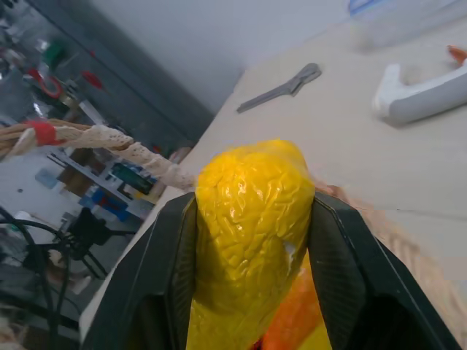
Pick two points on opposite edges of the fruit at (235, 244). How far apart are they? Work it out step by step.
True span ≈ 3.3 cm
Edges: (197, 242), (305, 248)
Span in the image = √((305 − 197)² + (248 − 242)²) = 108 px
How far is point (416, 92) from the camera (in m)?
0.278
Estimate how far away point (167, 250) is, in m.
0.065
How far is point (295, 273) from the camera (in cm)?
9.0
